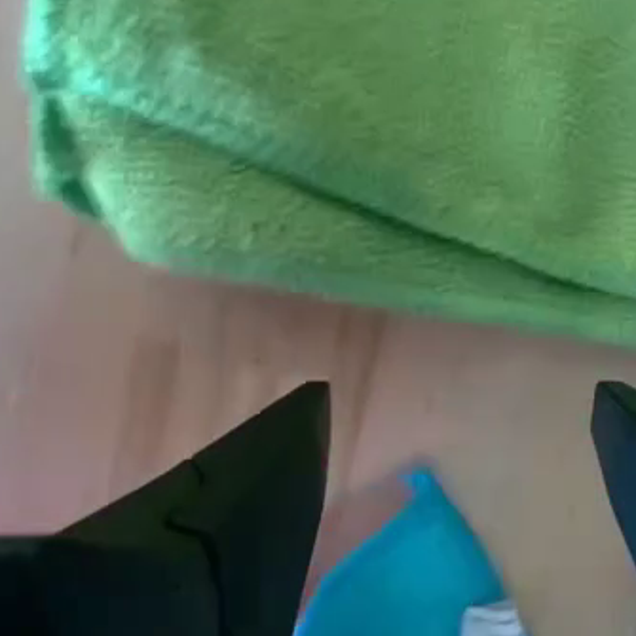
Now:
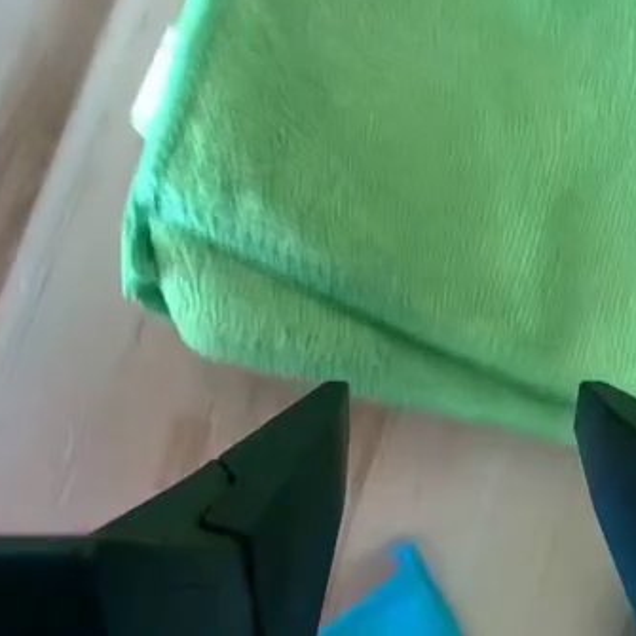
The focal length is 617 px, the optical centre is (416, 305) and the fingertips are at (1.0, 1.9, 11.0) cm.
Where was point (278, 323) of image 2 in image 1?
[241, 218]
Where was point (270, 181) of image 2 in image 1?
[209, 33]
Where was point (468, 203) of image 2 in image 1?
[467, 56]
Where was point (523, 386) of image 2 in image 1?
[549, 277]
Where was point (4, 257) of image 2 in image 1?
out of view
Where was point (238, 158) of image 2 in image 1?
[162, 2]
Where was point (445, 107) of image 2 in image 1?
out of view
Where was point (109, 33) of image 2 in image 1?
out of view
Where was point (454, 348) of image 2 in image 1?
[461, 236]
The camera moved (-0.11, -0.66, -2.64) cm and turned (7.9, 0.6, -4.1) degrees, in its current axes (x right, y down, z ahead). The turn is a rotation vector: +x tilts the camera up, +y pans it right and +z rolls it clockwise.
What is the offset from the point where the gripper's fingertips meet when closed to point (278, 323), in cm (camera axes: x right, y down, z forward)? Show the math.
Same point in image 1: (241, 218)
Lens distortion: small
With the camera's turn undone = (241, 218) rotated by (-7.9, -0.6, 4.1) degrees = (240, 291)
Parallax in x = 240 - 278 = -38 px
Pixels from centre = 240 - 416 = -176 px
Depth = (focal length × move right - pixels from centre × move ahead) / parallax = (617 × (-0.11) - (-176) × (-2.64)) / (-38) = (-67.87 - 464.64) / (-38) = -532.51 / (-38) = 14.0 cm
Right of the camera = (x - centre x) × depth / focal length = (278 - 416) × 14.0 / 617 = -3.1 cm
Down from the camera = (y - centre y) × depth / focal length = (323 - 305) × 14.0 / 617 = 0.4 cm
Offset = (right, down, depth) - fingertips = (-3.1, 0.4, 14.0) - (1.0, 1.9, 11.0) = (-4.1, -1.5, 3.0) cm
Between the fingers? no
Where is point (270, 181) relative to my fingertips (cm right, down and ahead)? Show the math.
Same point in image 1: (209, 33)
Lens distortion: small
With the camera's turn undone = (209, 33) rotated by (-7.9, -0.6, 4.1) degrees = (229, 115)
Parallax in y = 115 - 181 = -66 px
Pixels from centre = 115 - 305 = -190 px
Depth = (focal length × move down - pixels from centre × move ahead) / parallax = (617 × (-0.66) - (-190) × (-2.64)) / (-66) = (-407.22 - 501.6) / (-66) = -908.82 / (-66) = 13.8 cm
Right of the camera = (x - centre x) × depth / focal length = (270 - 416) × 13.8 / 617 = -3.3 cm
Down from the camera = (y - centre y) × depth / focal length = (181 - 305) × 13.8 / 617 = -2.8 cm
Offset = (right, down, depth) - fingertips = (-3.3, -2.8, 13.8) - (1.0, 1.9, 11.0) = (-4.3, -4.7, 2.8) cm
Between the fingers? no
